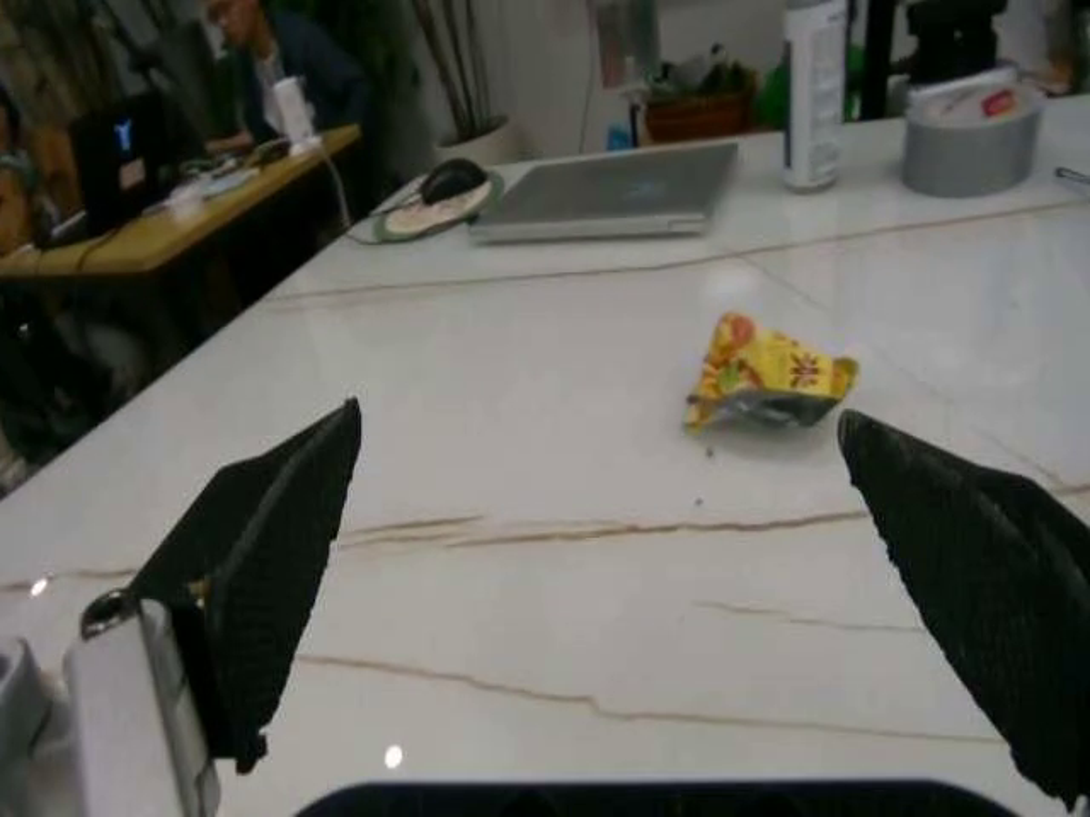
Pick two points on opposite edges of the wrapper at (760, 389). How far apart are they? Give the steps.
Real size ≈ 8.8 cm
Edge pixels: (703, 367), (824, 415)
Size in the image = √((824 - 703)² + (415 - 367)²) = 130 px
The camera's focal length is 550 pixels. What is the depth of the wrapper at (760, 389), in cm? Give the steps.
Distance = focal length × real size / size in the image = 550 × 8.8 / 130 = 37.2 cm
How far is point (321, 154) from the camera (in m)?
1.72
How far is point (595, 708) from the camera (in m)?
0.27
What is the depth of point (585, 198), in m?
0.69
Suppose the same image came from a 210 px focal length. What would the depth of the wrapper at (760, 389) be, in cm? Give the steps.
Distance = focal length × real size / size in the image = 210 × 8.8 / 130 = 14.2 cm
